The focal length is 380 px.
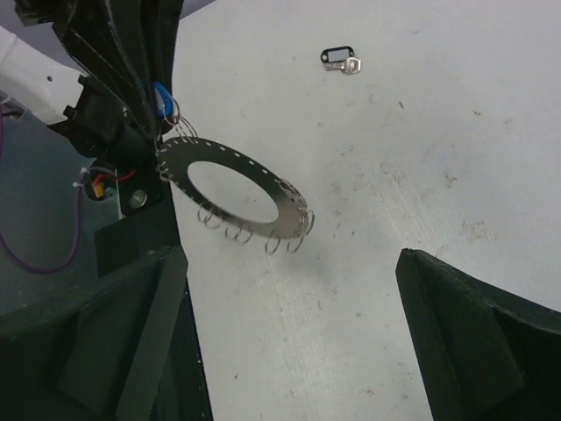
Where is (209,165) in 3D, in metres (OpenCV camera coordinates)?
(-0.103, -0.066, 0.564)

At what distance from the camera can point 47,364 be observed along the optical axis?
7.0 cm

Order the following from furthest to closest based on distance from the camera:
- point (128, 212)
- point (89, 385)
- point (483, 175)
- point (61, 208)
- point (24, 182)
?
point (24, 182), point (61, 208), point (128, 212), point (483, 175), point (89, 385)

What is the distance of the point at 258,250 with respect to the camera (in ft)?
1.594

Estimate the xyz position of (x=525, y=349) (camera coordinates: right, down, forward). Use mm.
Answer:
(44, 25, 66)

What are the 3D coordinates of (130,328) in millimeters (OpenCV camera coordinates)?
(-40, 32, 104)

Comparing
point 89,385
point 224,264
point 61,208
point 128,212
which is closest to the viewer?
point 89,385

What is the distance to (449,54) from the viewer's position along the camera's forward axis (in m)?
0.496

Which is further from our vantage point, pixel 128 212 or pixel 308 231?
pixel 128 212

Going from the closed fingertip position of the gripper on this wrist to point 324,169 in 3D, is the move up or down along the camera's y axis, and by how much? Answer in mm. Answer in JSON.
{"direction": "up", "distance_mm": 71}

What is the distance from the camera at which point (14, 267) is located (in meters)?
0.623

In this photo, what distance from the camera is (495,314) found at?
7.9 cm

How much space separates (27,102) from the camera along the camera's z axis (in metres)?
0.457

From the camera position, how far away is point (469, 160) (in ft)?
1.422

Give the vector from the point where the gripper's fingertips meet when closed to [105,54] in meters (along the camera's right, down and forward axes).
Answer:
(-0.113, -0.115, 0.091)

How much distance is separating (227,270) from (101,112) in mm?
263

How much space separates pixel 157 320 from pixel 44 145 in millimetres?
728

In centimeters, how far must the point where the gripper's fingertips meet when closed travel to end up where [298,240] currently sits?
32.3

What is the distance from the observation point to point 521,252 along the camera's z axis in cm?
37.9

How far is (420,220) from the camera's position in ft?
1.404

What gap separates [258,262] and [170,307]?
13.59 inches

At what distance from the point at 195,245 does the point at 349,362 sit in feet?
0.826

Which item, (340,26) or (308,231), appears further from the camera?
(340,26)

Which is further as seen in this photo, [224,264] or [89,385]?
[224,264]

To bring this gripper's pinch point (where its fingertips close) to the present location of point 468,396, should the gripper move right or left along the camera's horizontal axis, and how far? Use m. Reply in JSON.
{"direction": "right", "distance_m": 0.041}

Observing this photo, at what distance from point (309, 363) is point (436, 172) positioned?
10.33 inches

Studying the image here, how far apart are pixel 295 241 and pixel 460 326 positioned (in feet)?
1.245
